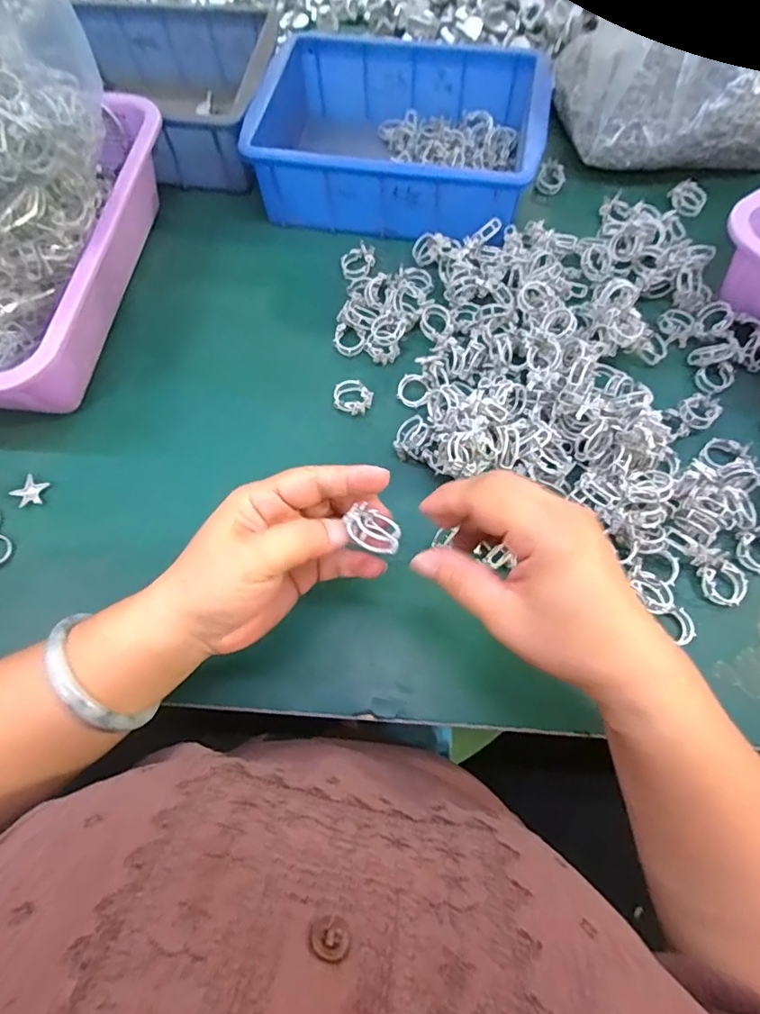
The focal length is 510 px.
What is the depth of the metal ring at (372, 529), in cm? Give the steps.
Endpoints: (345, 514), (398, 549)
True span ≈ 3.3 cm
Span in pixels = √((398 - 345)² + (549 - 514)²) = 64 px
Distance = focal length × true span / span in pixels = 510 × 3.3 / 64 = 26.3 cm
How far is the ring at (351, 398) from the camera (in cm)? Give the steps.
Endpoints: (332, 398), (373, 398)
True span ≈ 3.2 cm
Span in pixels = 373 - 332 = 41 px
Distance = focal length × true span / span in pixels = 510 × 3.2 / 41 = 39.8 cm
